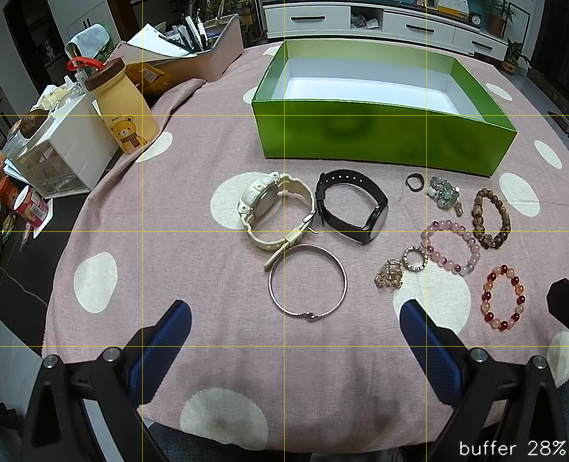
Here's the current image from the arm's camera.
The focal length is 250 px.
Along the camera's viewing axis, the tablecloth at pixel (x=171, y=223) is 23.8 cm out.
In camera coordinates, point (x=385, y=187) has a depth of 23.0 cm.
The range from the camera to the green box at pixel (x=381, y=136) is 21.6 cm.
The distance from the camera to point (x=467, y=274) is 17.4 cm.
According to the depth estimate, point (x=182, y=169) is 27.7 cm from the camera.
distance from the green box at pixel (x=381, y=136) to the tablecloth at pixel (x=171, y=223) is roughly 22.3 cm
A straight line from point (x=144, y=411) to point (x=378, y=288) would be 22.0 cm long.
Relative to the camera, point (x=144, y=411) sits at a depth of 14.5 cm.
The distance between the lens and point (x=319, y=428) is 13.3 cm.
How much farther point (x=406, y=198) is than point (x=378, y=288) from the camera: 3.9 cm.
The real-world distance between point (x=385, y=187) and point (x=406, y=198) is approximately 2.4 cm.
